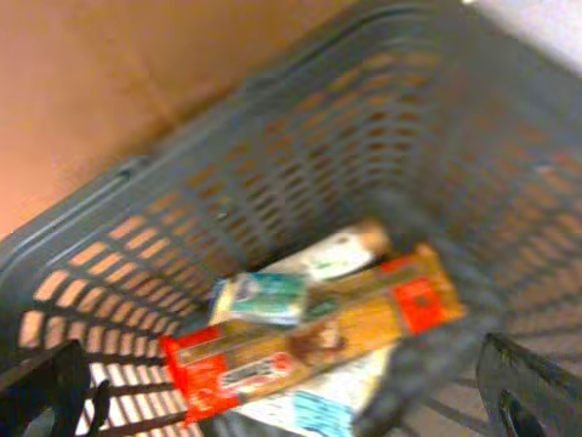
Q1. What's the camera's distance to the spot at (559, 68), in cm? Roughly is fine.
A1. 25 centimeters

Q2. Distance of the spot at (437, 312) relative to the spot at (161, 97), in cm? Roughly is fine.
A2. 35 centimeters

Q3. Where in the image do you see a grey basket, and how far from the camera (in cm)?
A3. (117, 231), 29 centimeters

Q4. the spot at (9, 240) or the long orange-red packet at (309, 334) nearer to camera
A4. The spot at (9, 240)

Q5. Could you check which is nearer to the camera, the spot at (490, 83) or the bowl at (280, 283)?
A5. Not in view

